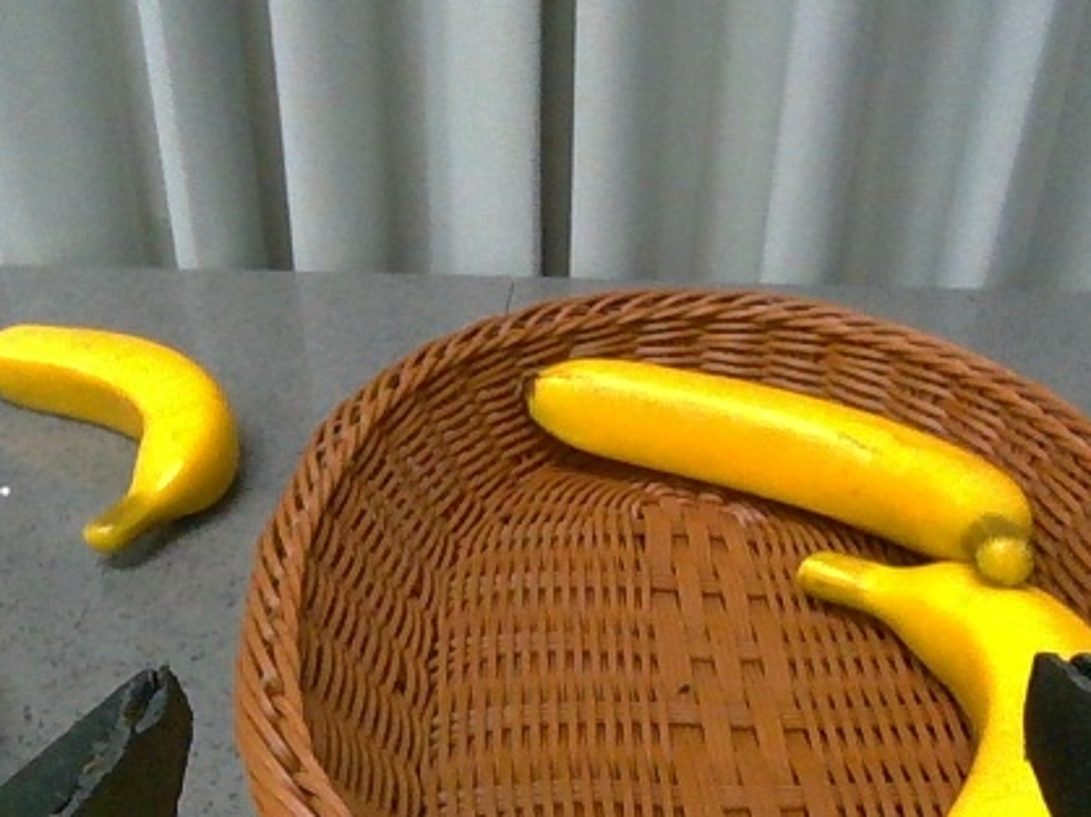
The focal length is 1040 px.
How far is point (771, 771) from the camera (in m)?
0.283
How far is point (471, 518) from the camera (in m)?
0.378
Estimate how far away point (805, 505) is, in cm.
36.8
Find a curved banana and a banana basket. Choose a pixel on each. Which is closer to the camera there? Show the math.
Curved banana: at (875, 473), depth ≈ 34.2 cm
Banana basket: at (604, 792), depth ≈ 27.6 cm
Compare the depths: 27.6 < 34.2
Closer to the camera: banana basket
